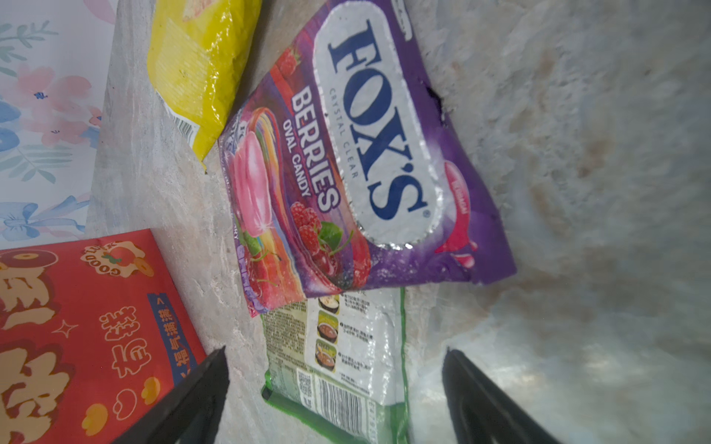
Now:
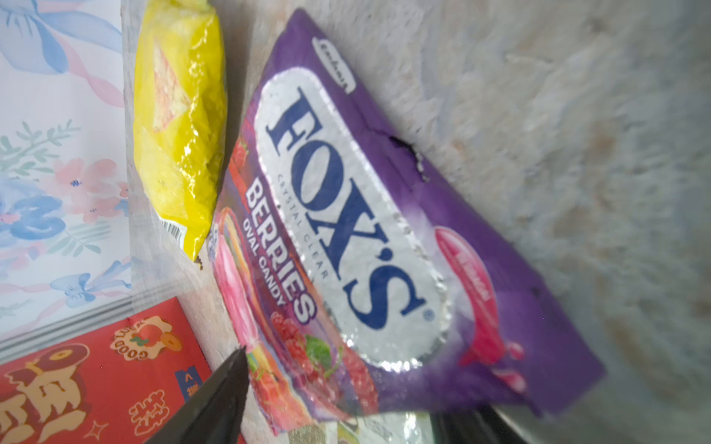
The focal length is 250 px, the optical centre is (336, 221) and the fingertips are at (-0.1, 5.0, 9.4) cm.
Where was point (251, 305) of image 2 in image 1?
[272, 195]
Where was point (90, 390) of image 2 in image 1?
[59, 292]
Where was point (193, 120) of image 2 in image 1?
[231, 7]
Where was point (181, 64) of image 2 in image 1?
out of view
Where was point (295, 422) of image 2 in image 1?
[284, 298]
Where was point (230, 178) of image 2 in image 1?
[272, 83]
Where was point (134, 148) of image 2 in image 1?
[151, 44]
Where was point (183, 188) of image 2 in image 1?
[205, 80]
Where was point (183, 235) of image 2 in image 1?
[195, 133]
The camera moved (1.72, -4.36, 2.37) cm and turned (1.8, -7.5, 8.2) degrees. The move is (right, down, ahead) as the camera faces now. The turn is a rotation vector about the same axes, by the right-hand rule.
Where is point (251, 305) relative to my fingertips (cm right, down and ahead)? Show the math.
Same point in image 1: (272, 195)
Lens distortion: small
With the camera's turn undone = (272, 195) rotated by (-1.8, 7.5, -8.2) degrees = (304, 210)
Shift in y = 210 − 305 = -95 px
Pixels from centre = 210 − 221 = -11 px
Depth = (focal length × move down − pixels from centre × move ahead) / shift = (250 × (-4.36) − (-11) × 2.37) / (-95) = (-1090 − (-26.07)) / (-95) = -1063.93 / (-95) = 11.2 cm
Right of the camera ≈ -3.8 cm
Down from the camera ≈ 3.5 cm
From the fingertips = (right, down, depth) − fingertips = (-3.8, 3.5, 11.2) − (-0.1, 5.0, 9.4) = (-3.7, -1.5, 1.8) cm
Is that point where the fingertips would close? no
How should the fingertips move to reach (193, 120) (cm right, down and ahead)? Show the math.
Same point in image 1: (231, 7)
Lens distortion: small, but non-square pixels can throw off triangulation
Depth ≈ 12.1 cm
Right of the camera ≈ -6.9 cm
Down from the camera ≈ -4.6 cm
From the fingertips = (right, down, depth) − fingertips = (-6.9, -4.6, 12.1) − (-0.1, 5.0, 9.4) = (-6.8, -9.6, 2.7) cm
Is that point where the fingertips would close? no
